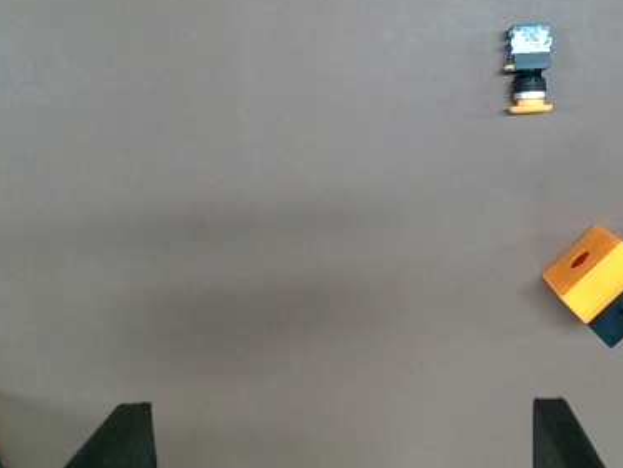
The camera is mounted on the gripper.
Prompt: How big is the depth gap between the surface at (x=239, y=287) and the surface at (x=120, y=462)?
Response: 0.50 meters

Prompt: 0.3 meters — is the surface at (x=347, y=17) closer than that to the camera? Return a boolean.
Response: false

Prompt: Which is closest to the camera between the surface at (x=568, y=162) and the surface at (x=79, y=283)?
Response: the surface at (x=568, y=162)

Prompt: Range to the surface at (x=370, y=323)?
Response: 0.64 meters

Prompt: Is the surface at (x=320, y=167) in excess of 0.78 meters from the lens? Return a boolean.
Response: false

